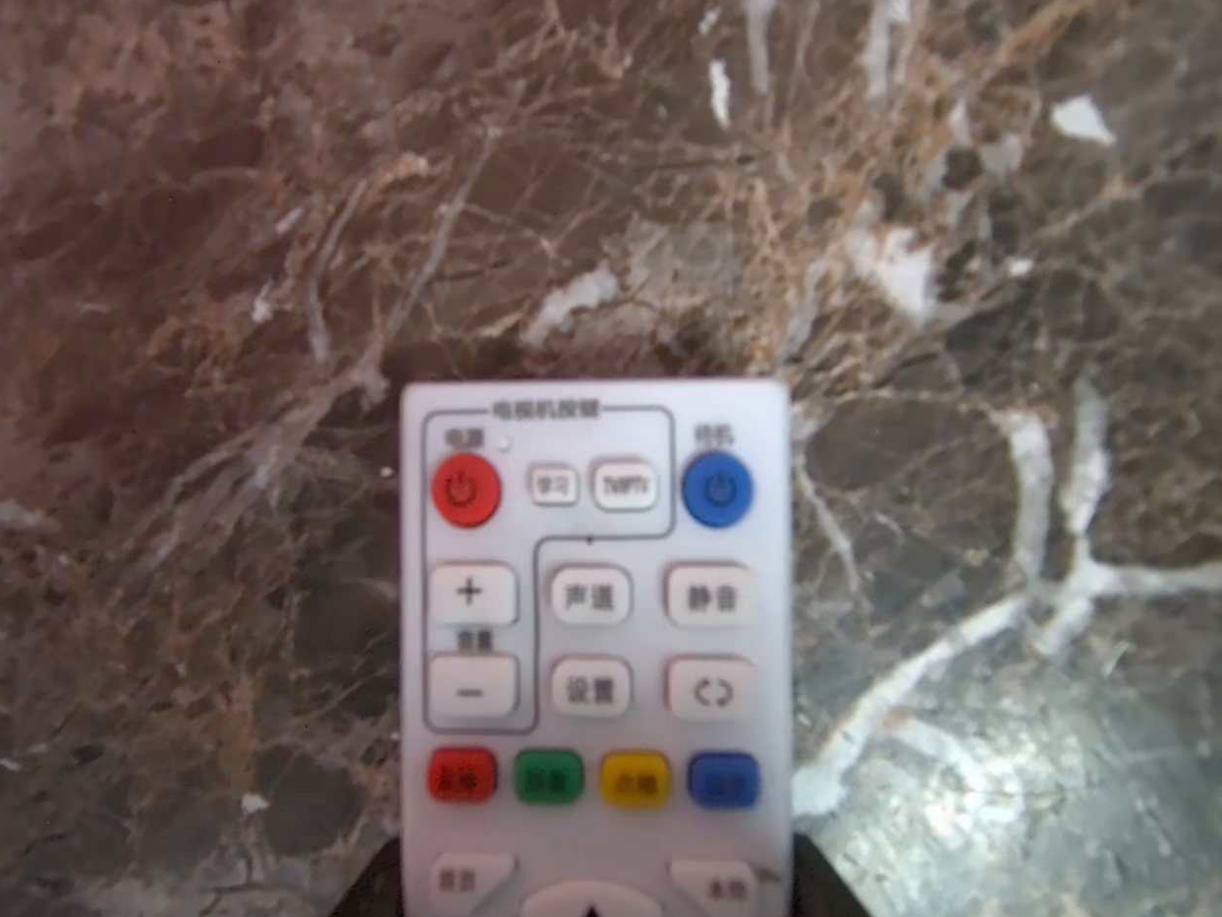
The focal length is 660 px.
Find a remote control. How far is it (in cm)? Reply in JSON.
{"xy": [592, 503], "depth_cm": 7.7}
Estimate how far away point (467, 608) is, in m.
0.08
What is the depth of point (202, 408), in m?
0.10
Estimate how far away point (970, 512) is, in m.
0.09
